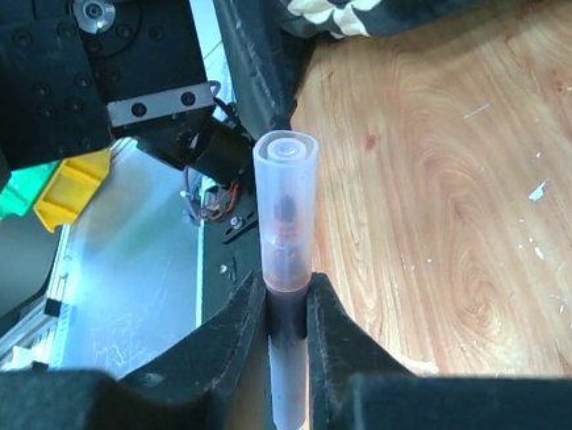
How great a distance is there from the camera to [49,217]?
3.178ft

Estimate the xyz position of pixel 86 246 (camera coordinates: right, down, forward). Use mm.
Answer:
(-342, 54, 894)

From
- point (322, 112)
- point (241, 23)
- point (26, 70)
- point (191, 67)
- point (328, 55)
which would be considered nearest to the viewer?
point (241, 23)

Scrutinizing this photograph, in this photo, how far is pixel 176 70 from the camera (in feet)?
0.68

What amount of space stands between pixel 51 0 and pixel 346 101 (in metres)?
0.36

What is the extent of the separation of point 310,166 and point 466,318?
0.859 feet

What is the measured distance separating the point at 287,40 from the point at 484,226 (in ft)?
1.10

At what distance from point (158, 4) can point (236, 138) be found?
378mm

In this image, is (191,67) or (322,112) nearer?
(191,67)

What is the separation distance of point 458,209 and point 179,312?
347 mm

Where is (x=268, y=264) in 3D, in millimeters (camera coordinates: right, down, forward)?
(-4, 12, 121)

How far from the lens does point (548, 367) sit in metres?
0.28

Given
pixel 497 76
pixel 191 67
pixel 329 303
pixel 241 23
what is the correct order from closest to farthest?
1. pixel 329 303
2. pixel 241 23
3. pixel 191 67
4. pixel 497 76

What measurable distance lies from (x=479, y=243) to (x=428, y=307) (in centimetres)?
5.6

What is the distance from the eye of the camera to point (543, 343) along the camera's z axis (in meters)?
0.28

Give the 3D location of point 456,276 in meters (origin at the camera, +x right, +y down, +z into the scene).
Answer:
(0.117, 0.042, 0.344)

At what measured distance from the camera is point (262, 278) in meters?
0.14

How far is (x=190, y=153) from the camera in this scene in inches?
21.73

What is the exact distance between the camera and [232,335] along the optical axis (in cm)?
9.6

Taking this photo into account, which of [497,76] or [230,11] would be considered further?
[497,76]

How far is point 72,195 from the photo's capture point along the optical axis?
0.95 metres

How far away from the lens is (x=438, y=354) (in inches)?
13.02

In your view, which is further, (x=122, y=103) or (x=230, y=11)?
(x=122, y=103)
